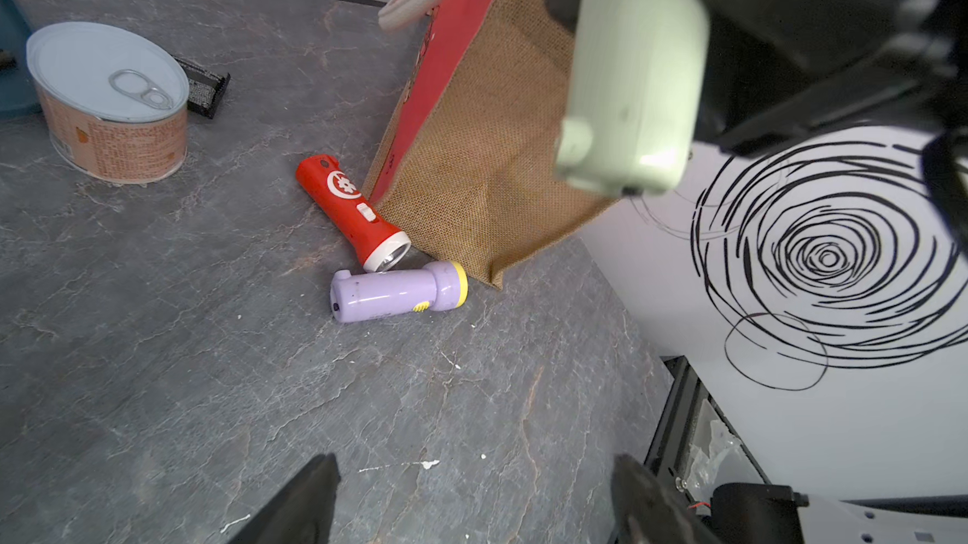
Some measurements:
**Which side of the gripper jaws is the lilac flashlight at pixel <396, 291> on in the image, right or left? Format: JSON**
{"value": "left"}

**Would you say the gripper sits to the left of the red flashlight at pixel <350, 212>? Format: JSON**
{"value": false}

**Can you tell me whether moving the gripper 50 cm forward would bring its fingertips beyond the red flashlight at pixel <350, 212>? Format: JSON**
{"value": true}

